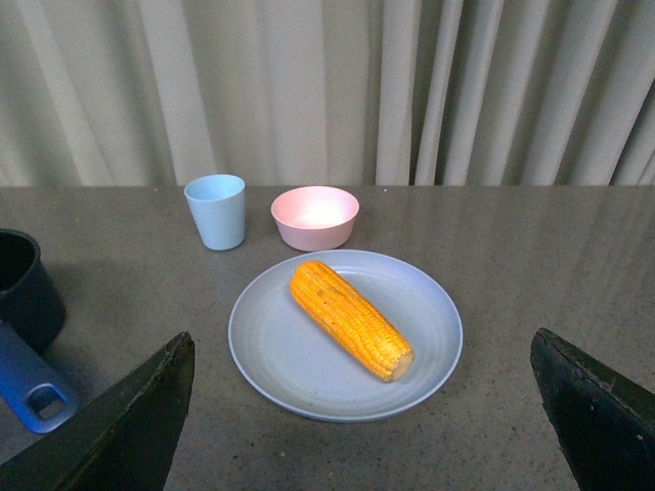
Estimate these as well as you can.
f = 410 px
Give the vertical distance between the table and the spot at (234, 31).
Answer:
9.5 inches
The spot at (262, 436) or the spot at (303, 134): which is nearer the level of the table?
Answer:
The spot at (262, 436)
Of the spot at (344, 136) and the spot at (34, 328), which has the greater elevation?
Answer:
The spot at (344, 136)
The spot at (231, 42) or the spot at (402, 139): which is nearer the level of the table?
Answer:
The spot at (402, 139)
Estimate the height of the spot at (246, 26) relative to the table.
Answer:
9.8 inches
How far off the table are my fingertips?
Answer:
9.0 inches
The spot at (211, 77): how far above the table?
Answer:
7.1 inches
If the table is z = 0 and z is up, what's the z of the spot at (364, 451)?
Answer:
0.0 inches
